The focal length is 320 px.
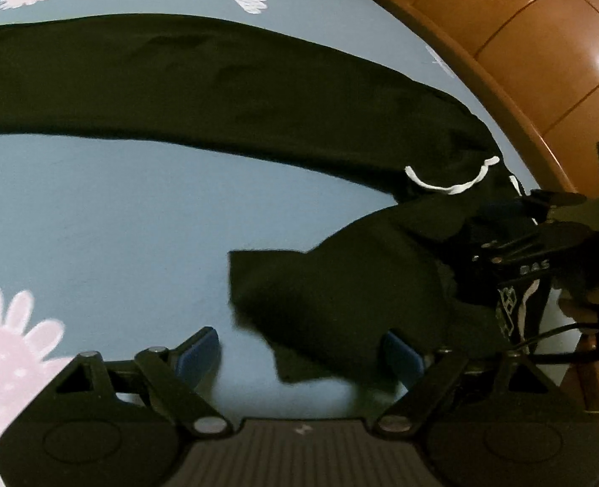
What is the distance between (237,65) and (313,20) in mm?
263

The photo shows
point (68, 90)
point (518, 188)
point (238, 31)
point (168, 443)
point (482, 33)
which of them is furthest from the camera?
point (482, 33)

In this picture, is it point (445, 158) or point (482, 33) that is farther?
point (482, 33)

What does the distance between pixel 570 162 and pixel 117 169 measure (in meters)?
0.791

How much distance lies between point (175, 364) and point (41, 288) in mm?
111

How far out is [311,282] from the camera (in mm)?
149

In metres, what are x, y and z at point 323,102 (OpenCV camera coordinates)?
(0.024, -0.143, 0.298)

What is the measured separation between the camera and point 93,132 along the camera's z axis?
187mm

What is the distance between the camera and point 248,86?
0.872 ft

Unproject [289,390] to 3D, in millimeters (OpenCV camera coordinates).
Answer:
(-6, 82, 163)

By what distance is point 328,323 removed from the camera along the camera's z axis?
0.143 m

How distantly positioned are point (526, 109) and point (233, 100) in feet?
2.179

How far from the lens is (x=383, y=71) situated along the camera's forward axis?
405 millimetres

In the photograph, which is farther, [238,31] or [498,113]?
[498,113]

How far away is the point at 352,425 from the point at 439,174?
0.308 m

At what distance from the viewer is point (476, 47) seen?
0.573 m

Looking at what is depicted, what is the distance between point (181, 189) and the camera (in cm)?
19.6

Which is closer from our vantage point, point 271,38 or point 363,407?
point 363,407

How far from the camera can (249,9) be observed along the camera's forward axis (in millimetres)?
372

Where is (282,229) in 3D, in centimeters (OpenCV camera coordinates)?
(-1.1, -0.9, 21.4)

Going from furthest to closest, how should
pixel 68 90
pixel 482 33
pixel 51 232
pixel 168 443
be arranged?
1. pixel 482 33
2. pixel 68 90
3. pixel 51 232
4. pixel 168 443

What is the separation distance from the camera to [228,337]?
0.166 m
